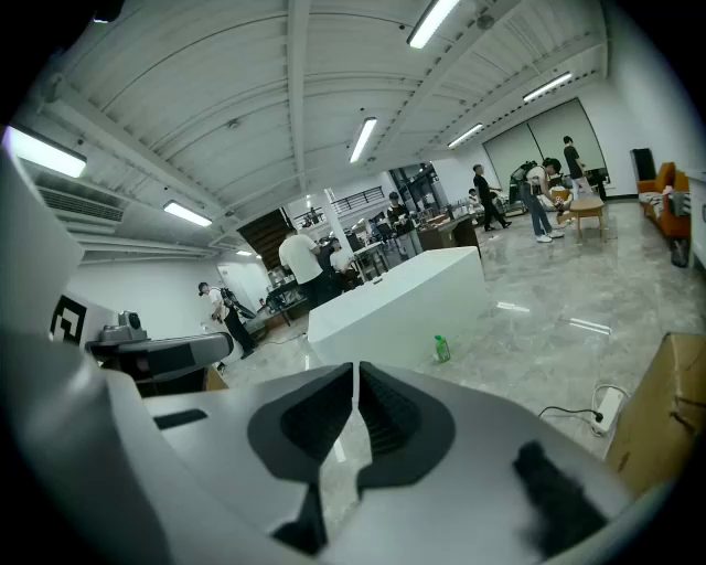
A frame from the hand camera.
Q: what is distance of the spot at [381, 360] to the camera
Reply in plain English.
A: Estimated at 41.1 inches.
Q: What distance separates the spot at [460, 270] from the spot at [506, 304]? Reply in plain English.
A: About 24.6 inches, straight-line.
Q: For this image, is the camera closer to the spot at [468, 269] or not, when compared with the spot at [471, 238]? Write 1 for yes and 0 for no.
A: 1
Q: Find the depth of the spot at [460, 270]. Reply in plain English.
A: The camera is 44.9 inches from the spot at [460, 270].
